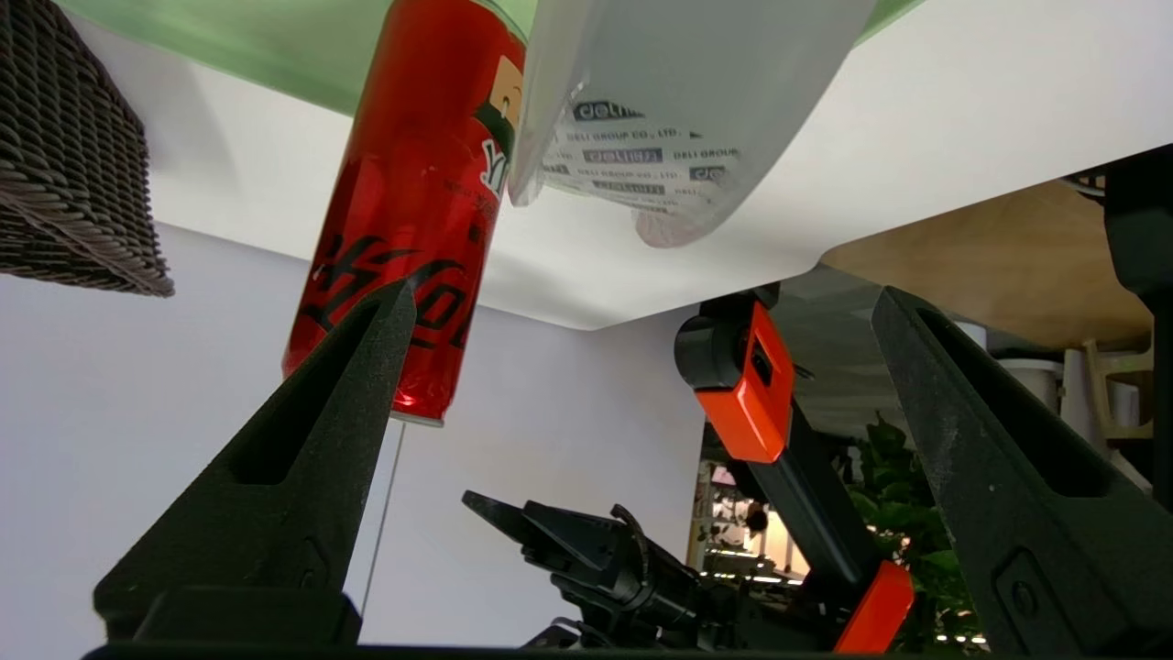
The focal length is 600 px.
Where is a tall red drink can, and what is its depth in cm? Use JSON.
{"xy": [429, 148], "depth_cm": 19.2}
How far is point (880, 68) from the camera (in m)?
0.208
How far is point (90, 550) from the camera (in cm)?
55.9
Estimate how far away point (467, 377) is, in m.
0.734
